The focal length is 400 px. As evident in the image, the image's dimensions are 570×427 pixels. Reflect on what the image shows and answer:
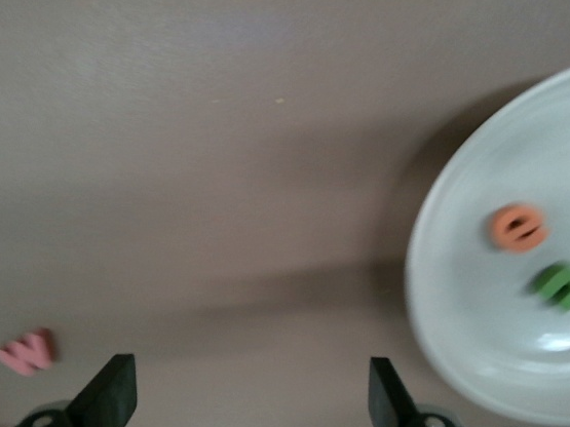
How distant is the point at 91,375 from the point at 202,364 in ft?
0.254

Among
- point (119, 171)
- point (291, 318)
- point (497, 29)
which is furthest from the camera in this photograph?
point (291, 318)

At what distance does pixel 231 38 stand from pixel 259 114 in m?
0.039

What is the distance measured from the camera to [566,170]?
20.6 cm

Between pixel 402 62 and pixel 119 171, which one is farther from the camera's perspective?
pixel 119 171

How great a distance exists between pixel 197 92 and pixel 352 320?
159 mm

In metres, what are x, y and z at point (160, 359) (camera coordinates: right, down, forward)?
(-0.081, 0.096, 0.256)

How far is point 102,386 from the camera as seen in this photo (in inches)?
4.83

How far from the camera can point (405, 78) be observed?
201mm

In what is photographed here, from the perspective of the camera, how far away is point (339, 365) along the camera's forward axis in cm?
25.1

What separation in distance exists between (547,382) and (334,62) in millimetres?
225

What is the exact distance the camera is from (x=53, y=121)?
216 millimetres

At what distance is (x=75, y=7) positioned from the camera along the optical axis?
19.9cm

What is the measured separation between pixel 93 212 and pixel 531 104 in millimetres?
236

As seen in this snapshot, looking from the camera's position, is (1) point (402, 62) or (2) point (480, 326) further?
(2) point (480, 326)

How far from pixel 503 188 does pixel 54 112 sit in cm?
24.4

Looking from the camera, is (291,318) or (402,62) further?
(291,318)

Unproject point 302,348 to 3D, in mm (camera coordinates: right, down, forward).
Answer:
(11, 85, 249)

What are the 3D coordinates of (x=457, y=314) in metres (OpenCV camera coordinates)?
(0.100, 0.059, 0.228)

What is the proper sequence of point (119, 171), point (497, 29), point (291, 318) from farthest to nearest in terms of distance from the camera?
point (291, 318) > point (119, 171) > point (497, 29)

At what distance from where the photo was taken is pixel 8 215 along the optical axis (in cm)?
23.2

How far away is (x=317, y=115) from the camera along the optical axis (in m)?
0.209

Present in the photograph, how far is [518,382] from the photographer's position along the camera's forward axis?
0.235 metres
